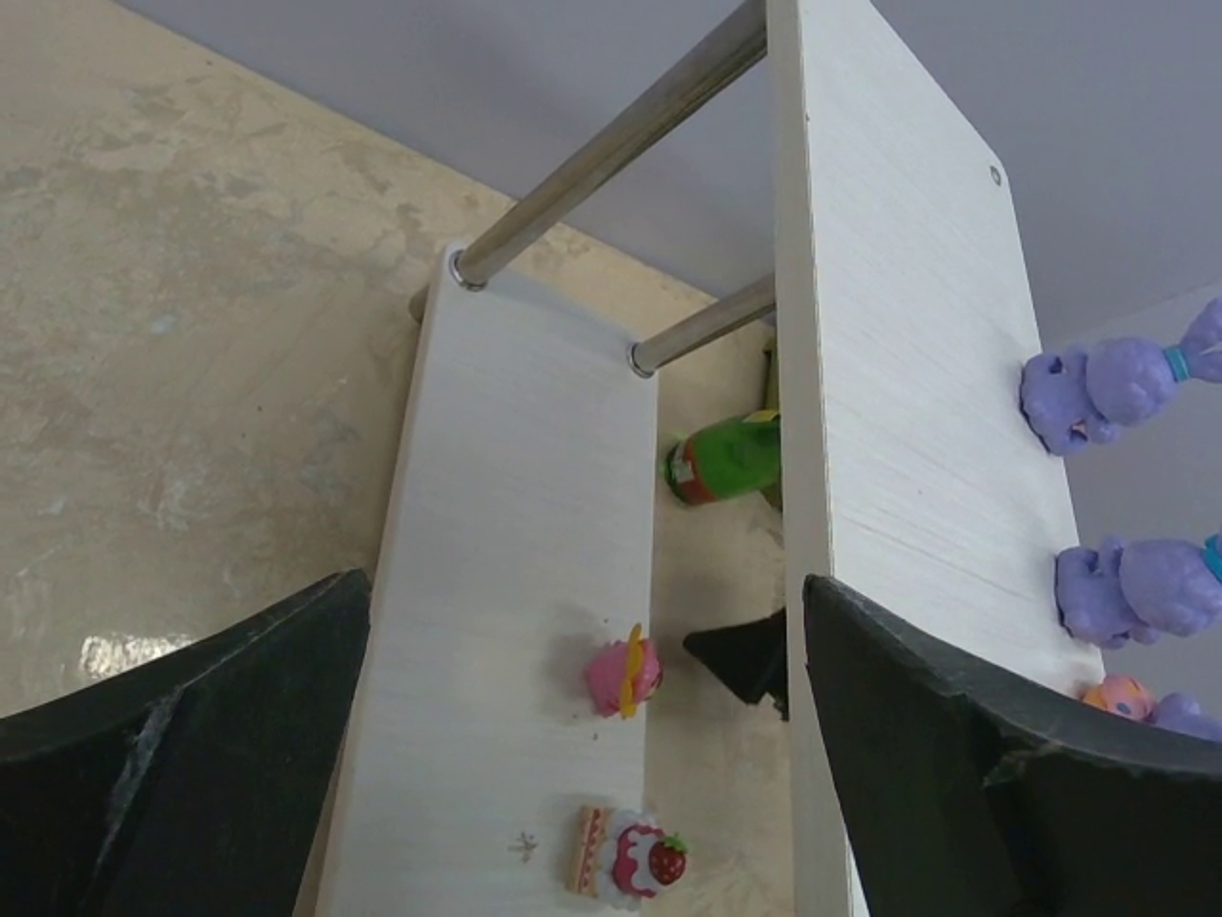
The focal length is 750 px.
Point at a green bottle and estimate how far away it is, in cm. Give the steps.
Location: (728, 459)
Edges: (715, 425), (736, 494)
Size in pixels = √((736 − 715)² + (494 − 425)²) = 72 px
Actual size ≈ 6.2 cm
Distance from the camera = focal length × actual size / size in pixels = 750 × 6.2 / 72 = 64.6 cm
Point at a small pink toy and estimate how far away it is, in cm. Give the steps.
Location: (625, 669)
Edges: (601, 651), (648, 698)
Size in pixels = √((648 − 601)² + (698 − 651)²) = 66 px
Actual size ≈ 4.3 cm
Distance from the camera = focal length × actual size / size in pixels = 750 × 4.3 / 66 = 48.9 cm
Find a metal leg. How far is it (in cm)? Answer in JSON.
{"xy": [753, 300], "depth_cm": 50.3}
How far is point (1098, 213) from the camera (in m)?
0.70
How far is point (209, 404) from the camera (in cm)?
43.3
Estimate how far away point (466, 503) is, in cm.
45.6
